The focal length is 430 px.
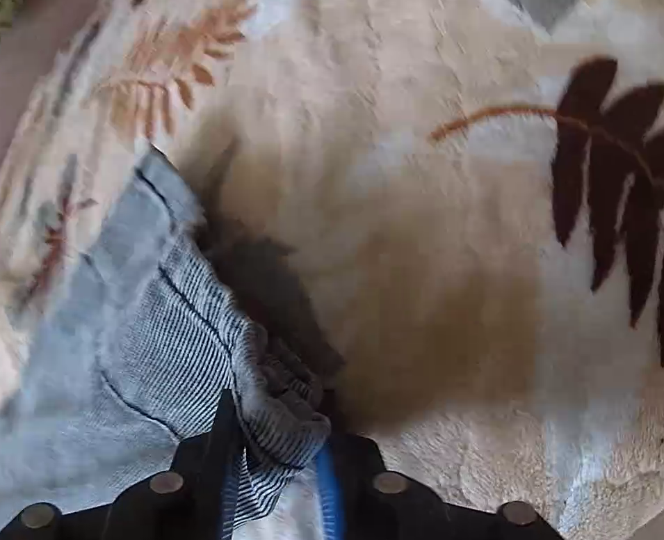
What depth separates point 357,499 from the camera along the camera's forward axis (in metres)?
0.074

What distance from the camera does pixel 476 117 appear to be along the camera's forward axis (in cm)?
11.9

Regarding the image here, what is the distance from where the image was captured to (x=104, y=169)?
0.250m

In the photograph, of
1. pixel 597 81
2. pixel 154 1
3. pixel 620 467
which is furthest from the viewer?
pixel 154 1

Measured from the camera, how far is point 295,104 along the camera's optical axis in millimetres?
164

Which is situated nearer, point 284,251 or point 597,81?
point 597,81

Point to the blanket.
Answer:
(476, 214)

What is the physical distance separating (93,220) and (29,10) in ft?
1.546

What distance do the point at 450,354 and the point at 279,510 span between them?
0.250 ft

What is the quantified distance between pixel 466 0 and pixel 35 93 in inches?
24.32

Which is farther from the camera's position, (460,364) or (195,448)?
(460,364)

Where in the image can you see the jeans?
[156, 326]

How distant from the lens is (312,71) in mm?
164

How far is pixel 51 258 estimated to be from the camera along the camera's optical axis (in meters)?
0.266

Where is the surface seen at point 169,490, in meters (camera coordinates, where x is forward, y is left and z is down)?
(0.068, 0.029, 0.041)

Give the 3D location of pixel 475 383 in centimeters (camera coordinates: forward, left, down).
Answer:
(10.3, -3.8, 2.9)

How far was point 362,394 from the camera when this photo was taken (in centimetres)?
11.7

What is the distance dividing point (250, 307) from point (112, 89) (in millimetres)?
251

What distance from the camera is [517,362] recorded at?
0.325 feet
